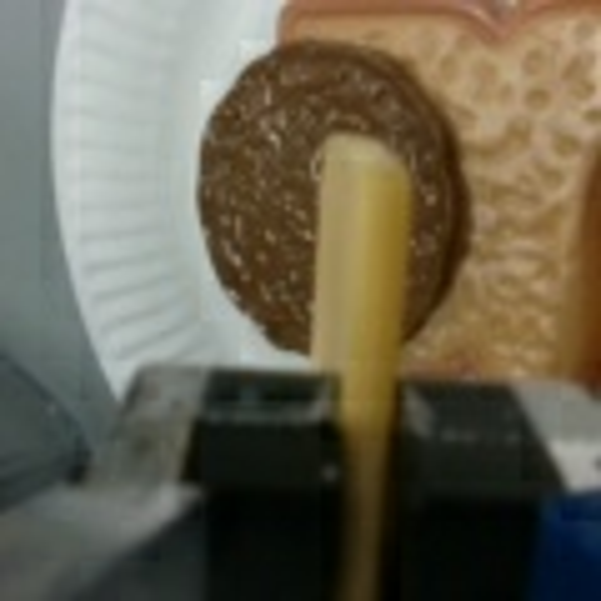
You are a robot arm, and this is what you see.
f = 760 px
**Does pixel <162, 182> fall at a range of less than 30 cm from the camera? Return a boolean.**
true

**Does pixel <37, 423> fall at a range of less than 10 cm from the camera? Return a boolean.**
false

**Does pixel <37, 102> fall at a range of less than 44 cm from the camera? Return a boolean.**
true

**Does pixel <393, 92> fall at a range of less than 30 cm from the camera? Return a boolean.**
true

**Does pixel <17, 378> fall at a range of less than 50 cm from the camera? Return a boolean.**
true

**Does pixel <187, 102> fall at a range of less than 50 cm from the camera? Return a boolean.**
true

